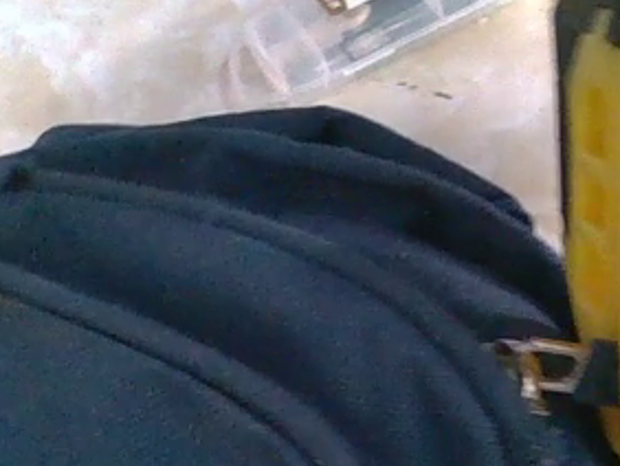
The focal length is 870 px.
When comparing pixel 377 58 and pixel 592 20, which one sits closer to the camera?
pixel 592 20

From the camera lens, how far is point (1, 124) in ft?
1.114

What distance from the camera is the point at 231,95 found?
1.068 ft

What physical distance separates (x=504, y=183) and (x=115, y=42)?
6.67 inches

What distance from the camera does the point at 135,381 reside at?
125 mm

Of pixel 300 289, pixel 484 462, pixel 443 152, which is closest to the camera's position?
pixel 484 462

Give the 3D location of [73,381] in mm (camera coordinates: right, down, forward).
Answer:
(-35, 22, 128)

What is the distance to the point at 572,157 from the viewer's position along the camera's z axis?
0.129m

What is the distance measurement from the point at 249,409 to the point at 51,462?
2.9 cm

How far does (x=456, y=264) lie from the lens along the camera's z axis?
157mm

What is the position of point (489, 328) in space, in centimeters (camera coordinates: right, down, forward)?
(2.9, 1.5, 13.7)

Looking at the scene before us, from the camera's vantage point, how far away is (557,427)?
11.9 cm

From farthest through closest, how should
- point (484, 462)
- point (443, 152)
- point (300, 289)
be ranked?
point (443, 152), point (300, 289), point (484, 462)

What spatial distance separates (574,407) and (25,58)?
0.296 m

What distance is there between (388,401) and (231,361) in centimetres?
2.4

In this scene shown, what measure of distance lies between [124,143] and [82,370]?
0.066 metres

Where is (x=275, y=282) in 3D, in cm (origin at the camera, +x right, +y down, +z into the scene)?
(-0.5, 0.8, 13.5)

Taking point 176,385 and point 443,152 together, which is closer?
point 176,385

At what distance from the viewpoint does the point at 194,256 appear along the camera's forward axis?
14.3 cm

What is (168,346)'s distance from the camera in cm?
12.9

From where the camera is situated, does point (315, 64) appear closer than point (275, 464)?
No

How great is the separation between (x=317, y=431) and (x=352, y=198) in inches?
2.64

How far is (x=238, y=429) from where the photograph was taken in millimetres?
115
